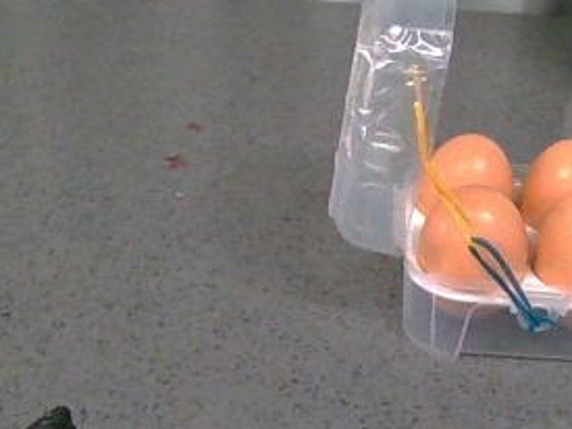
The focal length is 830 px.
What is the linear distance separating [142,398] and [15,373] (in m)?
0.050

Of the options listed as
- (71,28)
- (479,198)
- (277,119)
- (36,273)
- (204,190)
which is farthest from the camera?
(71,28)

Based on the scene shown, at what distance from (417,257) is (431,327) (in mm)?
28

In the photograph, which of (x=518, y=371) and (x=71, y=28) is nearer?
(x=518, y=371)

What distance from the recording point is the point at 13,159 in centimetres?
47.0

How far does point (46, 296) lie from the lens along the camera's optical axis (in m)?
0.354

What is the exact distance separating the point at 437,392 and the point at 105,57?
0.412m

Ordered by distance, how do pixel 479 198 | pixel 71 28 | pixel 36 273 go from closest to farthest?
1. pixel 479 198
2. pixel 36 273
3. pixel 71 28

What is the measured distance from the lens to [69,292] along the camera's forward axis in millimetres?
357

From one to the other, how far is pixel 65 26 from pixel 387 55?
1.564 feet

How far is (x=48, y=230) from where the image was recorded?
402mm

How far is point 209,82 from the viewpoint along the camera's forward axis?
577 millimetres

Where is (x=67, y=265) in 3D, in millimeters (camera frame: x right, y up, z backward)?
(-96, -23, -375)

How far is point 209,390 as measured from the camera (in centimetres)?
30.2

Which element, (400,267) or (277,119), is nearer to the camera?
(400,267)

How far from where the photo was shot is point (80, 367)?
31.4 centimetres

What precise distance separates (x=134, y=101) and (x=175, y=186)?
12.6 cm

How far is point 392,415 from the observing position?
0.952ft

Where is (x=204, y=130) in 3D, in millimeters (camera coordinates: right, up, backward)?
(-48, 50, -505)

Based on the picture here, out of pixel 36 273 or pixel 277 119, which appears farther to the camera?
pixel 277 119

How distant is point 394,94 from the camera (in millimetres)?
275

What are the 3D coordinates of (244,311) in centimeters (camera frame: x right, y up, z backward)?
(-1.7, -4.0, -34.4)

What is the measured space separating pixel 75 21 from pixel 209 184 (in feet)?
1.041
